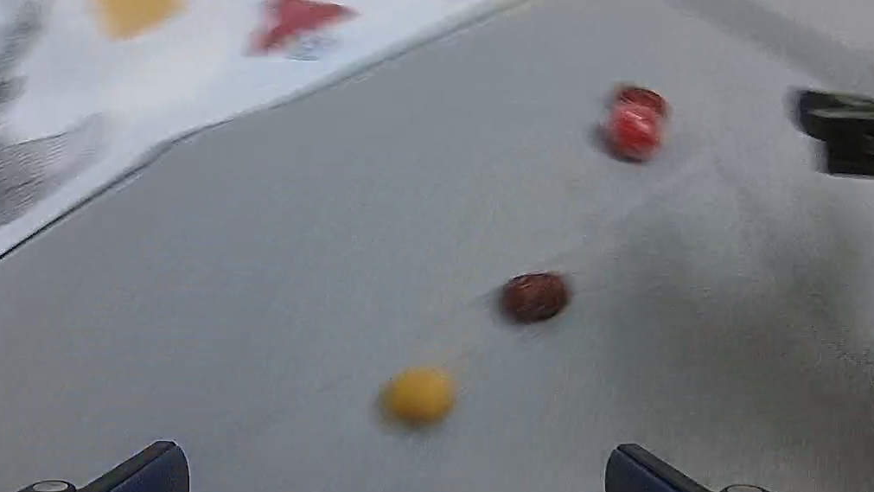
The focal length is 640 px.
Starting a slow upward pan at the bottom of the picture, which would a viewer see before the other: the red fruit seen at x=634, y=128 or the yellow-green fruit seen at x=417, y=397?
the yellow-green fruit
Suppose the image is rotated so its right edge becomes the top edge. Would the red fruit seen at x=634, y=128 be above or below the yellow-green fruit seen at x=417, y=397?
above
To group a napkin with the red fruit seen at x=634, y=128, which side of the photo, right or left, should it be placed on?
right
